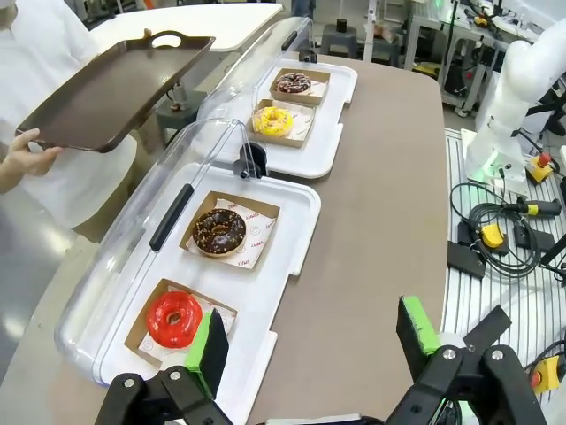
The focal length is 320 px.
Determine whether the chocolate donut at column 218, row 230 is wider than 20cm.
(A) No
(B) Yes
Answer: A
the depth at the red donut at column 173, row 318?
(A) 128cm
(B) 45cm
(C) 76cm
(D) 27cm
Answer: B
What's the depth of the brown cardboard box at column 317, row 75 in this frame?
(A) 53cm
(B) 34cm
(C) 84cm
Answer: C
